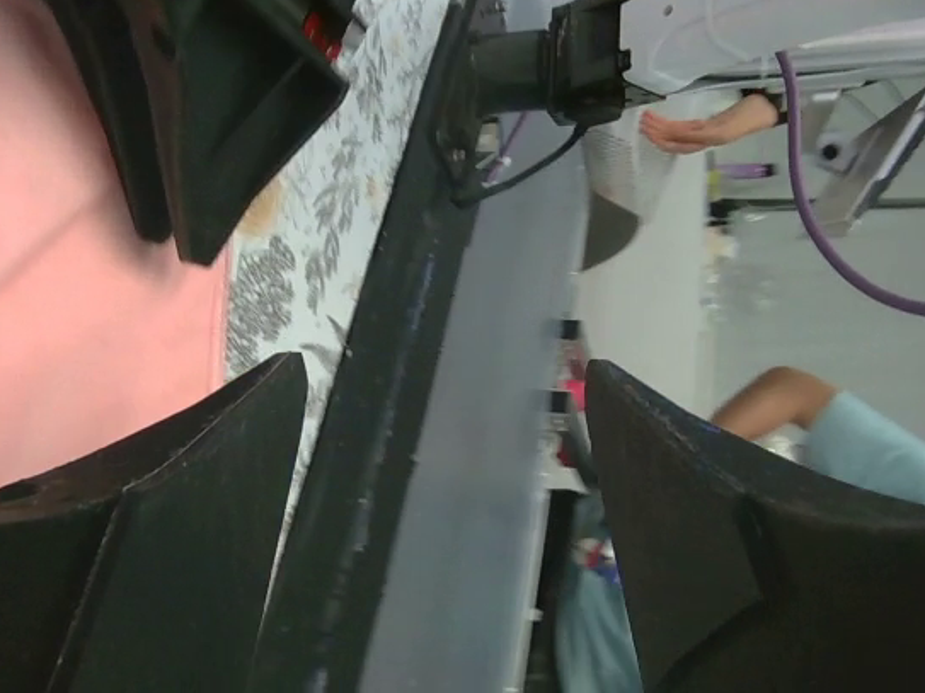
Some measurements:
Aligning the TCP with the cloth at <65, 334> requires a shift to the left.
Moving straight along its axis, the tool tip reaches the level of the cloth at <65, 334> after 1.5 in.
